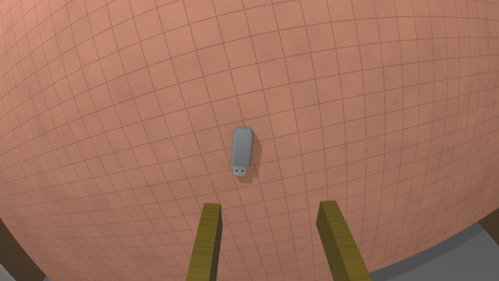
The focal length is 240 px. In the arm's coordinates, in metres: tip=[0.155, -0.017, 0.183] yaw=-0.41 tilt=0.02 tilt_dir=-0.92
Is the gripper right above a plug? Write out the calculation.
Plug: pixel (242, 150)
Spot straight below the gripper: (257, 128)
Offset right in the image ≈ -0.014 m
Offset up in the image ≈ -0.016 m
Image right, in the arm's axes = (cos(yaw), sin(yaw)) = (cos(-0.41), sin(-0.41)) = (0.917, -0.399)
Image up, in the arm's axes = (-sin(yaw), cos(yaw)) = (0.399, 0.917)
Move = offset right × image right + offset up × image up = -0.014 × (0.917, -0.399) + (-0.016) × (0.399, 0.917) = (-0.019, -0.009) m
Goal = tip + move = (0.155, -0.017) + (-0.019, -0.009) = (0.136, -0.026) m
Length of the move = √((-0.019)² + (-0.009)²) = 0.021 m
Lined up (within 0.02 m)? 0.021 ≥ 0.02, so no
